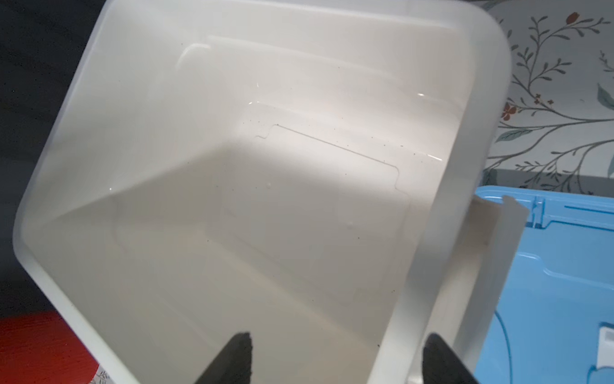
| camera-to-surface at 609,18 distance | 226 millimetres |
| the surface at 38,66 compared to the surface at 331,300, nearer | the surface at 331,300 |
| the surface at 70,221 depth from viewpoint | 302 millimetres |
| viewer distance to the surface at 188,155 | 373 millimetres |
